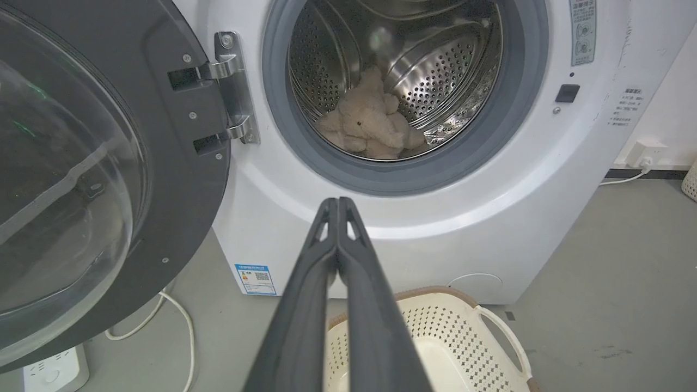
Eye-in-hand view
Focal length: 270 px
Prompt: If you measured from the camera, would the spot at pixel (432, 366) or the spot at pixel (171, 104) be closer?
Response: spot at pixel (171, 104)

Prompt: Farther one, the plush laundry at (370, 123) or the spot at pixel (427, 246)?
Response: plush laundry at (370, 123)

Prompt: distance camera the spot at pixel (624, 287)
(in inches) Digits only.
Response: 24.3

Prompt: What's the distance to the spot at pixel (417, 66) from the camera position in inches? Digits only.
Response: 26.0

